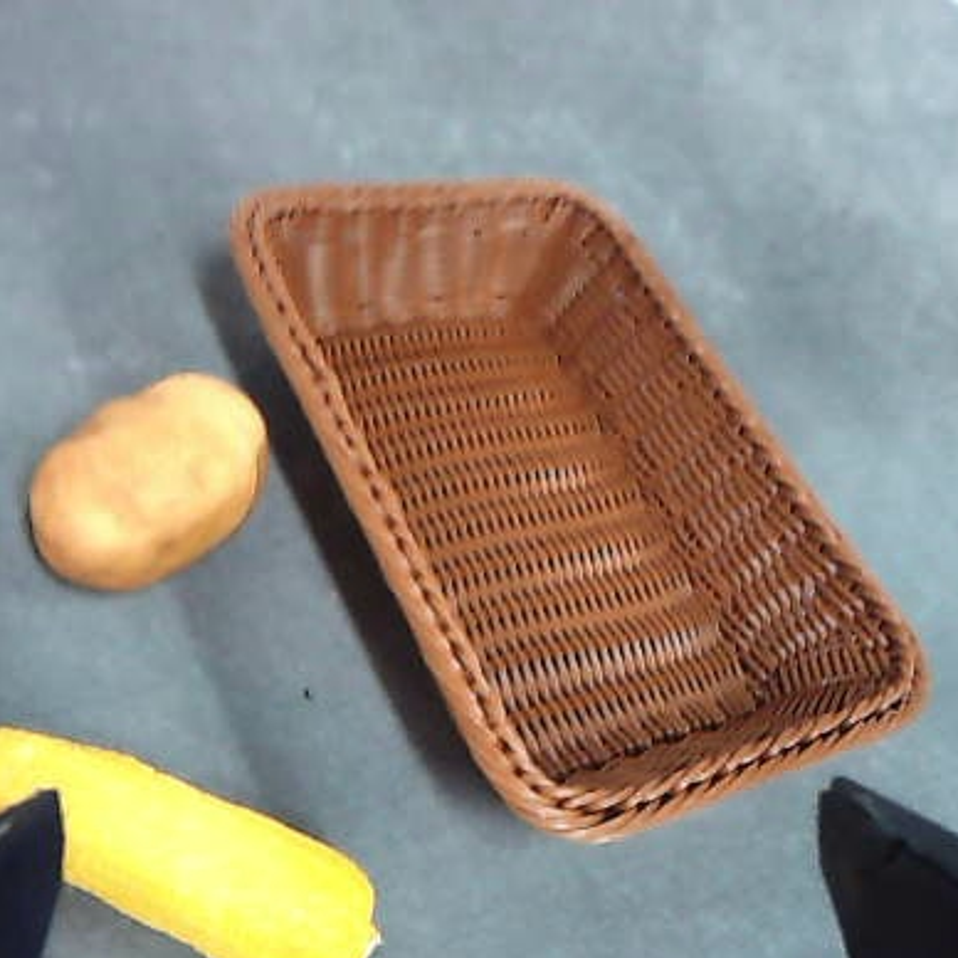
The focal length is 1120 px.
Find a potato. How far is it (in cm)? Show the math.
Location: (156, 480)
Endpoints: (36, 539), (265, 425)
Span in pixels = sqrt((265 - 36)^2 + (539 - 425)^2) = 256 px
Actual span ≈ 9.1 cm
Depth = focal length * actual span / span in pixels = 1120 * 9.1 / 256 = 39.8 cm
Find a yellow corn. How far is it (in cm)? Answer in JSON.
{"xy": [149, 833], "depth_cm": 32.5}
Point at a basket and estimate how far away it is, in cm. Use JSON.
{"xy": [650, 623], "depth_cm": 47.4}
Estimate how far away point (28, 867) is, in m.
0.099
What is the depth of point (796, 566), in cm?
46.3
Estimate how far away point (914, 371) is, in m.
0.659
